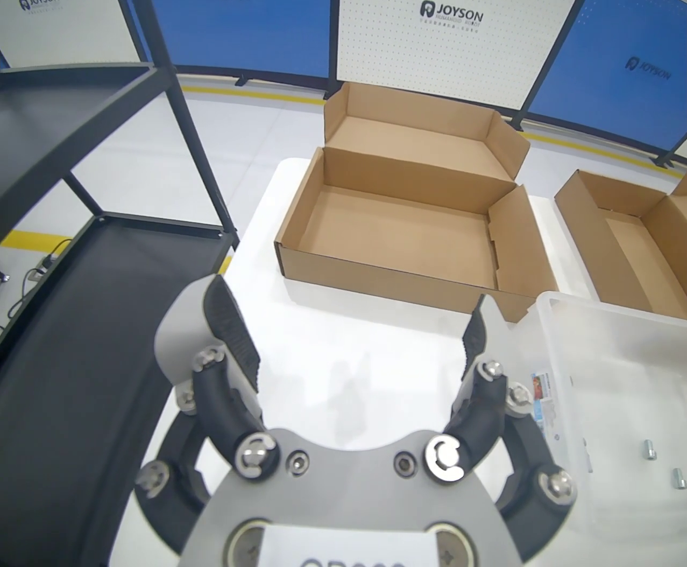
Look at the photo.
The 3D distance between the point at [129, 357] and the point at [215, 36] comes to two thousand one hundred sixty-five millimetres.
The 3D distance between the point at [94, 385] and the point at [613, 200] comes to nine hundred twenty-four millimetres.
The 3D distance between the point at [475, 37] and the point at [84, 418] comes to two thousand three hundred one millimetres.
The point at [215, 36] sits one thousand five hundred sixty-eight millimetres from the camera.
